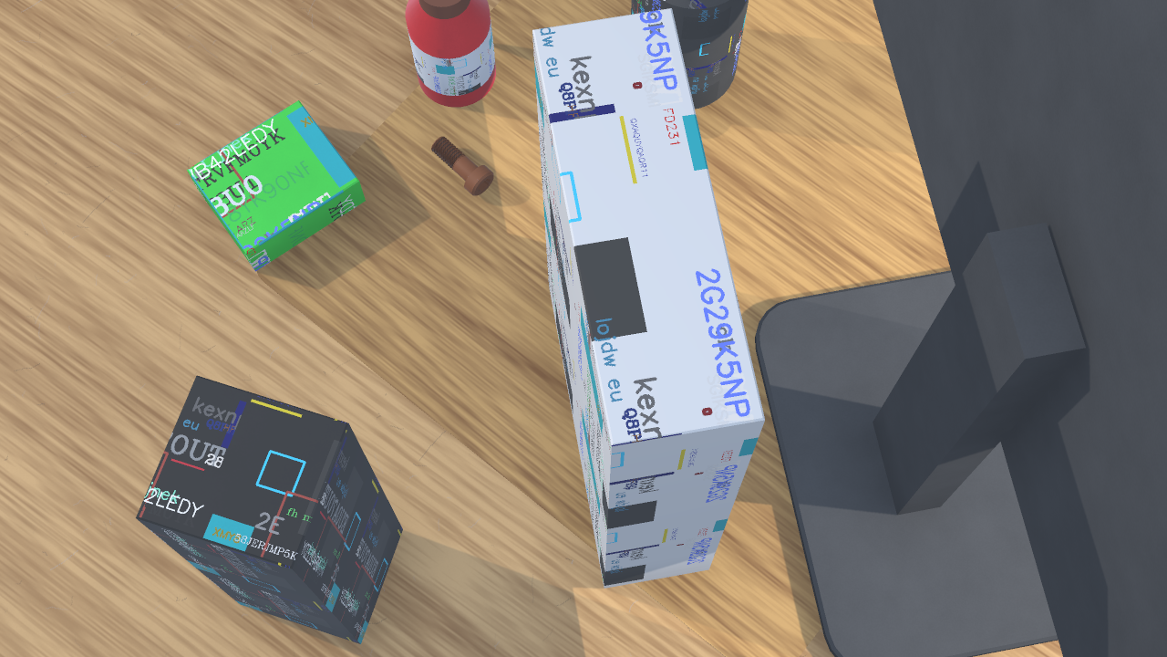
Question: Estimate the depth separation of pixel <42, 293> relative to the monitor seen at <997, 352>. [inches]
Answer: The extra depth of pixel <42, 293> over the monitor seen at <997, 352> is 11.0 inches.

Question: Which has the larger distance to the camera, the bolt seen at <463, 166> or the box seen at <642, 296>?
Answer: Between the bolt seen at <463, 166> and the box seen at <642, 296>, the greater distance from the camera belongs to the bolt.

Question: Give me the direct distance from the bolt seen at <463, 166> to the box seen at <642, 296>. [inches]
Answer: The vector from the bolt seen at <463, 166> to the box seen at <642, 296> has a length of 13.8 inches.

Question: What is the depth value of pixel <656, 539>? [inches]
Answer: The camera is separated from pixel <656, 539> by 30.1 inches.

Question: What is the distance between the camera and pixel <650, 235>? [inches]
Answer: Looking through the camera, pixel <650, 235> is about 24.3 inches away.

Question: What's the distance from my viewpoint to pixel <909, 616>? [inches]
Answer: Pixel <909, 616> sits 33.4 inches from the camera.

